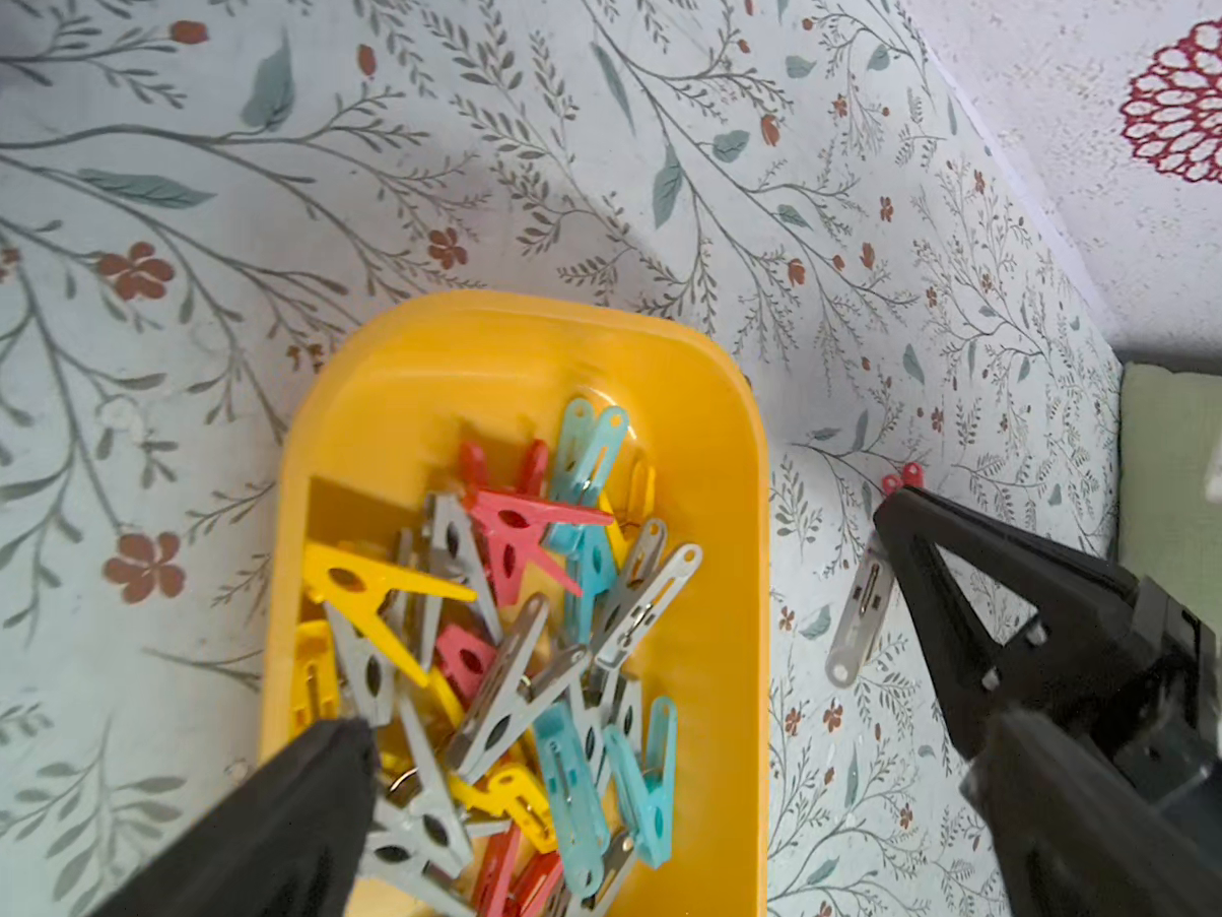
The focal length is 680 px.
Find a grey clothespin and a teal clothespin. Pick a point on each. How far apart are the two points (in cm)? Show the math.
Grey clothespin: at (516, 697), depth: about 22.9 cm
Teal clothespin: at (556, 739), depth: about 24.3 cm
Gap in the image plane: about 2.3 cm
Depth gap = 24.3 - 22.9 = 1.4 cm
Total distance = sqrt(gap in the image plane^2 + depth gap^2) = sqrt(2.3^2 + 1.4^2) = 2.7 cm
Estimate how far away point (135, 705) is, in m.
0.186
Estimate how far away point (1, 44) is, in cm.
17.6
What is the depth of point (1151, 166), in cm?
57.9
